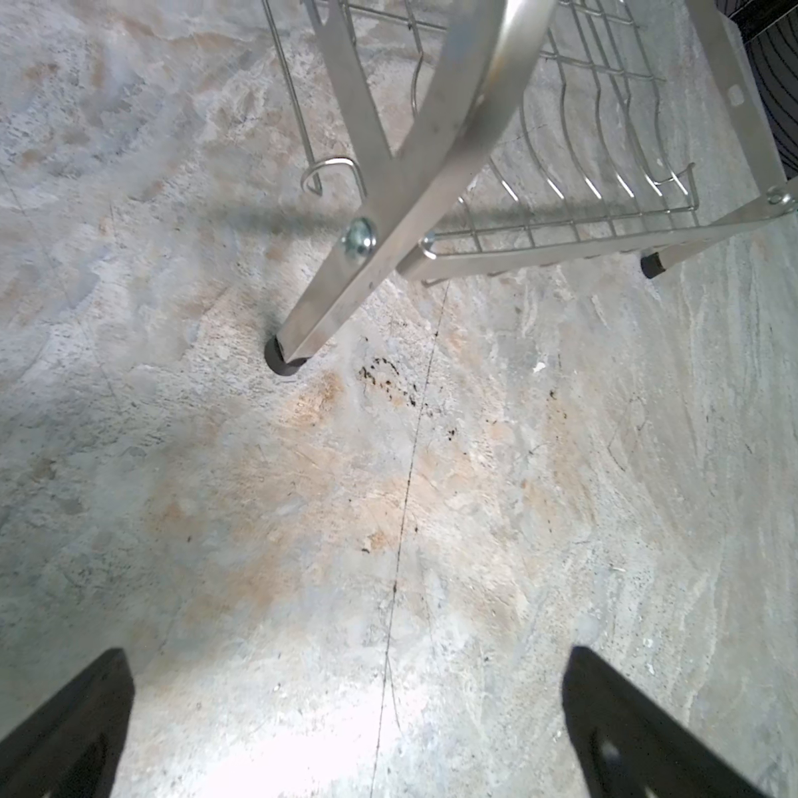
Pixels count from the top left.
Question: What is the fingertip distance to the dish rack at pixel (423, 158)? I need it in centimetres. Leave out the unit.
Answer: 9.7

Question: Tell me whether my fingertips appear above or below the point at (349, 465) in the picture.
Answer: below

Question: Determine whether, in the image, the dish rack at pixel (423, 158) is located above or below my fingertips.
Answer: above

